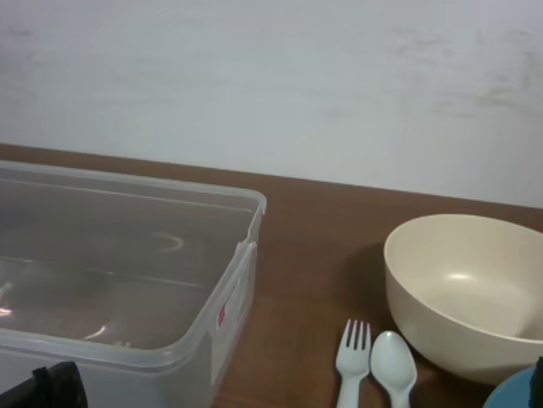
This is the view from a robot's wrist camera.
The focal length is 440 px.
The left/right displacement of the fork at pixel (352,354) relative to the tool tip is 4 centimetres right.
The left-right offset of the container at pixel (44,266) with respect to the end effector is 24 centimetres left.
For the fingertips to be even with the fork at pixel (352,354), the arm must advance 19 centimetres.
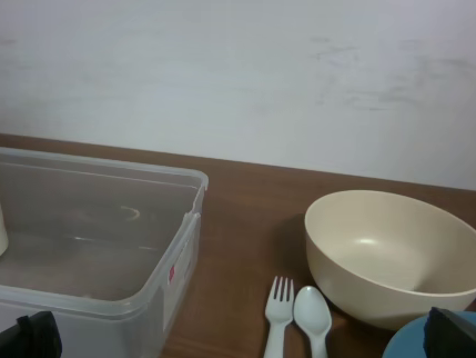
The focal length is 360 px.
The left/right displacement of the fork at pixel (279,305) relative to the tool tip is 4 centimetres right.
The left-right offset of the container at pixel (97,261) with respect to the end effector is 15 centimetres left.
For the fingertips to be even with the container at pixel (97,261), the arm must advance 25 centimetres.
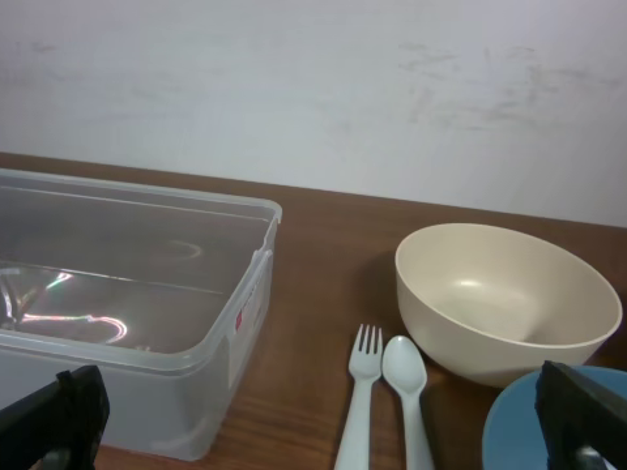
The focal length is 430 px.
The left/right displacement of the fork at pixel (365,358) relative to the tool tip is 4 centimetres right.
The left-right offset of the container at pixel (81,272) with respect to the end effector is 23 centimetres left.
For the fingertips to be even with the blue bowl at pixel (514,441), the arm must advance 9 centimetres.
